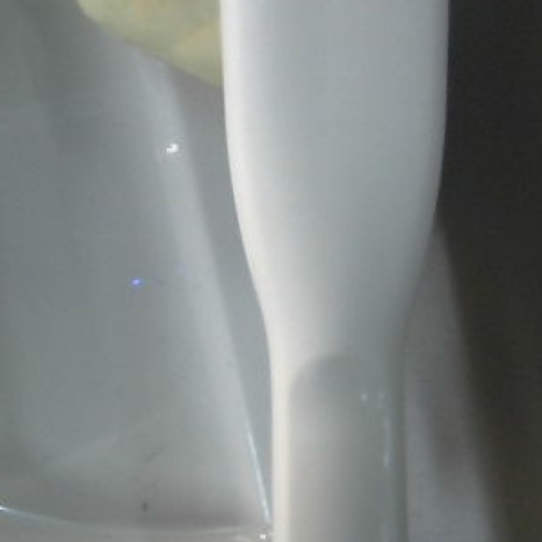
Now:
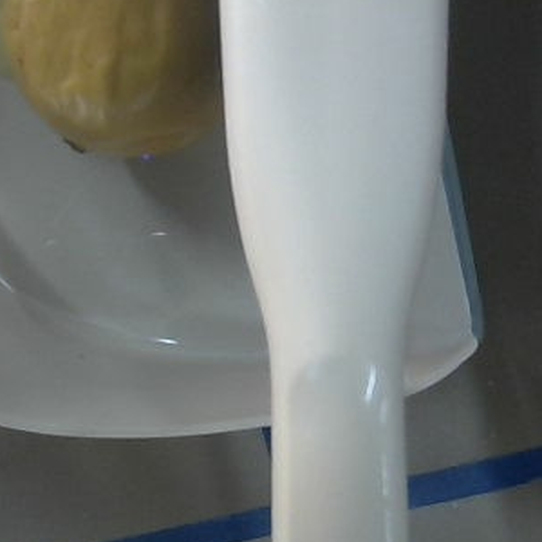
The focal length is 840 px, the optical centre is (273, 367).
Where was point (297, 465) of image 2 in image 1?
moved
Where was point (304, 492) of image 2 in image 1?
moved
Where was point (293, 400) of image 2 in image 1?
moved
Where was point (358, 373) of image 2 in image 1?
moved
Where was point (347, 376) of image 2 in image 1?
moved
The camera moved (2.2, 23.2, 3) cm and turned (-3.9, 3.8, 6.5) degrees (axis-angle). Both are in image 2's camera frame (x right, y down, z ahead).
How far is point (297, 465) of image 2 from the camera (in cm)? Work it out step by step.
Same point in image 1: it moved, so can't triangulate
Depth: about 14.4 cm
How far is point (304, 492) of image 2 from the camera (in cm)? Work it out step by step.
Same point in image 1: it moved, so can't triangulate
Depth: about 14.3 cm
